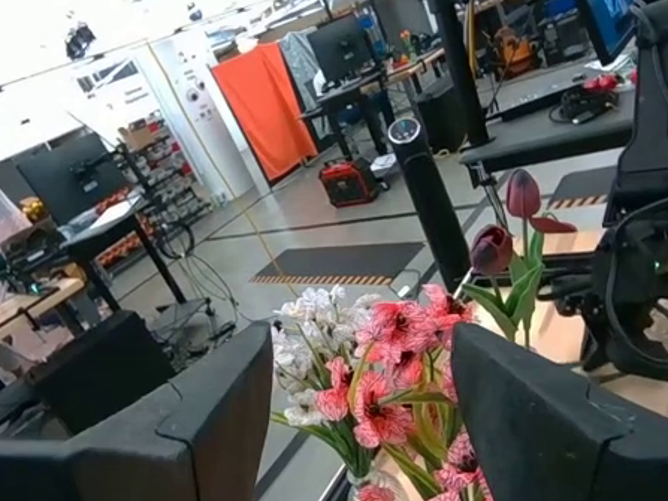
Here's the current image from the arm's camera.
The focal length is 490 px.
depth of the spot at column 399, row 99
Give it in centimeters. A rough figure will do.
428 centimeters
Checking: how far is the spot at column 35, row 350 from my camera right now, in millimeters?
2682 millimeters
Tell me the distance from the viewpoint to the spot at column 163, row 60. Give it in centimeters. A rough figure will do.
526 centimeters
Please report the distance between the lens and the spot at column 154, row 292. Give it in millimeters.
4264 millimeters
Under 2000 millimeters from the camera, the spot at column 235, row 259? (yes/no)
no
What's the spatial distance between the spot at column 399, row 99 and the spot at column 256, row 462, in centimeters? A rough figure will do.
445 centimeters
